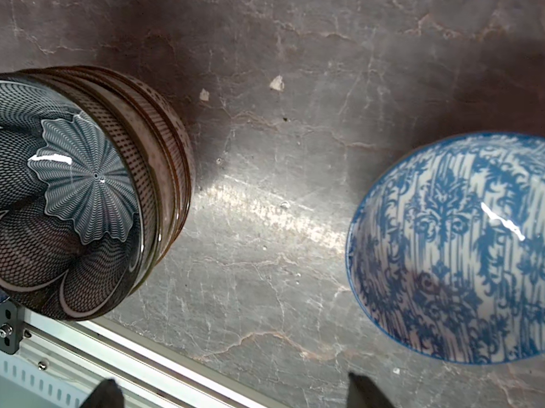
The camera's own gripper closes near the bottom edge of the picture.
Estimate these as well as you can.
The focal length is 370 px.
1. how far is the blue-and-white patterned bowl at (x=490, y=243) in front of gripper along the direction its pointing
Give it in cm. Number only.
11.8
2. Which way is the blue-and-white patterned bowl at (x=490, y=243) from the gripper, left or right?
right
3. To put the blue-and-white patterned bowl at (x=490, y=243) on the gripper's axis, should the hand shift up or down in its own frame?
down
